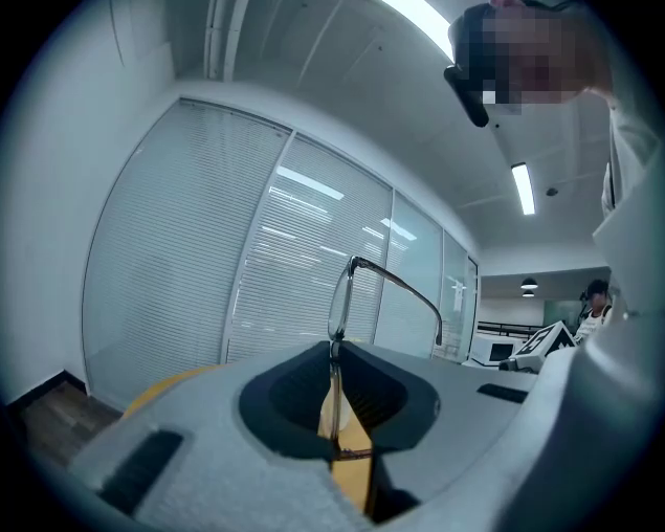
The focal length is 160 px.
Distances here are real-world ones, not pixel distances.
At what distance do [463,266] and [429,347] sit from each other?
1509 millimetres

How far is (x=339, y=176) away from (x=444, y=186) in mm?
1965

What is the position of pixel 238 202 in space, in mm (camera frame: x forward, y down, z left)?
(827, -378, 563)

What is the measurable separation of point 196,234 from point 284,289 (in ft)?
1.989

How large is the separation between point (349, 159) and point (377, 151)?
468 millimetres

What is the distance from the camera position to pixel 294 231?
0.984 meters

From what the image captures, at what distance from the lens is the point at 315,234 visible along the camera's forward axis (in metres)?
1.049

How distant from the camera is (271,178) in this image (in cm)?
91.4

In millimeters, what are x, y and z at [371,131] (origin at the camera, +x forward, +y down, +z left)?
(1374, -1458, -417)

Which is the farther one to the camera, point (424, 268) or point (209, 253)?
point (424, 268)

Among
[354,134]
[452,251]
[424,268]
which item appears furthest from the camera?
[452,251]

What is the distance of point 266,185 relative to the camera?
0.899 m

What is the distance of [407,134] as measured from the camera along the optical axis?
1.647 metres

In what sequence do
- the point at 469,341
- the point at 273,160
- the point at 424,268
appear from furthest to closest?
the point at 469,341 > the point at 424,268 > the point at 273,160

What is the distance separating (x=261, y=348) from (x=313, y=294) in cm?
46.9

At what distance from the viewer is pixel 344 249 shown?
1139mm

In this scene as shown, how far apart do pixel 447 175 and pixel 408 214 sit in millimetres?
1559

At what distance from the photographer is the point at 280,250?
93.9 centimetres

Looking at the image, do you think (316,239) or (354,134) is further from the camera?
(354,134)

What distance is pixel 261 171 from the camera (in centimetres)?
89.1

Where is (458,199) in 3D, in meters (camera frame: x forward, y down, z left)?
(2.207, -1.163, -2.196)

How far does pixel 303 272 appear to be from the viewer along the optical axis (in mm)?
997

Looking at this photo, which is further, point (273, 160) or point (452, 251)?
point (452, 251)
